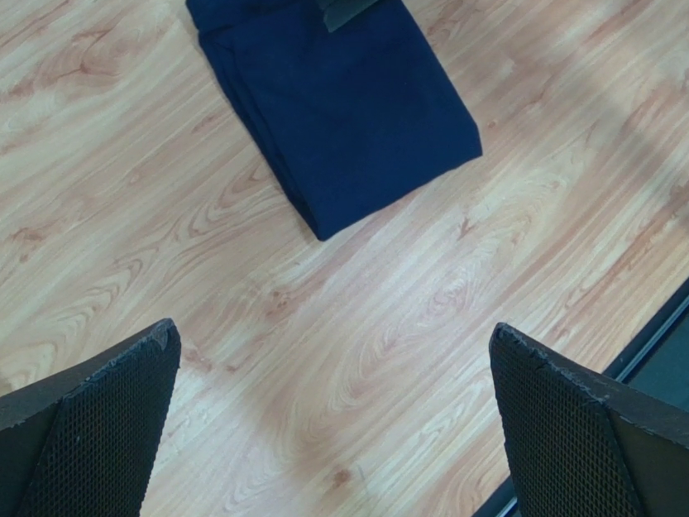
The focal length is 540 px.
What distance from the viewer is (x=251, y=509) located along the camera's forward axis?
47.0 cm

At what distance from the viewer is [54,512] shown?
0.08 meters

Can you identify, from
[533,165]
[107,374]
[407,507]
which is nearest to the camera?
[107,374]

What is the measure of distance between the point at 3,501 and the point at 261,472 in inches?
17.17

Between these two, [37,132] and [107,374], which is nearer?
[107,374]

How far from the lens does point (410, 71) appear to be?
1.744ft

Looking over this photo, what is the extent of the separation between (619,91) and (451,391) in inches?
14.51

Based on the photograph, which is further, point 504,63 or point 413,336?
point 504,63

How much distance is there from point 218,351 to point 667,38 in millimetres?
584

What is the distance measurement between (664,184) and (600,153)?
8.0 centimetres

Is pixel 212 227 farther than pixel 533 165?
No

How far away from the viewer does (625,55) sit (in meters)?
0.59

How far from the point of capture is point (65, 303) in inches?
18.13

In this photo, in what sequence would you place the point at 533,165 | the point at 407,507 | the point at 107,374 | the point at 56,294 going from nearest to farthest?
the point at 107,374 → the point at 56,294 → the point at 407,507 → the point at 533,165

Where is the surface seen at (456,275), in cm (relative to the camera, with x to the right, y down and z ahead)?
(10.9, 1.6, 52.6)

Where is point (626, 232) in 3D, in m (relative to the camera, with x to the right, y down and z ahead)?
(0.294, -0.028, 0.564)

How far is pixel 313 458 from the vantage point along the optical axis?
48.4cm

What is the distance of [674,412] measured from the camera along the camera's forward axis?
8.5 cm

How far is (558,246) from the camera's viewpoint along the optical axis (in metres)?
0.55

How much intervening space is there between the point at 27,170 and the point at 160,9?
0.632 ft

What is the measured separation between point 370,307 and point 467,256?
0.363 feet

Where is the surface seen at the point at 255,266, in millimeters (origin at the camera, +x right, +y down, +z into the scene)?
(-82, 8, 493)

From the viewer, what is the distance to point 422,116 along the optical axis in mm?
531
